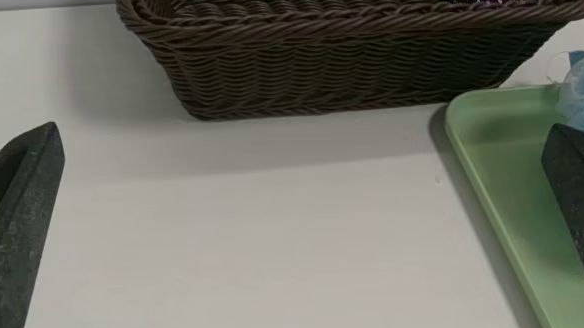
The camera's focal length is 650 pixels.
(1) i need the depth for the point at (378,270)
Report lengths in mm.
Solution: 364 millimetres
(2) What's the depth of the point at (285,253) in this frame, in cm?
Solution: 36.9 centimetres
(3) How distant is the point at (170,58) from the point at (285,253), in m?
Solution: 0.134 metres
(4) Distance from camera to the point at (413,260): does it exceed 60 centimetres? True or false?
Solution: False
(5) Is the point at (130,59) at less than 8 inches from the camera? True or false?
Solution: False
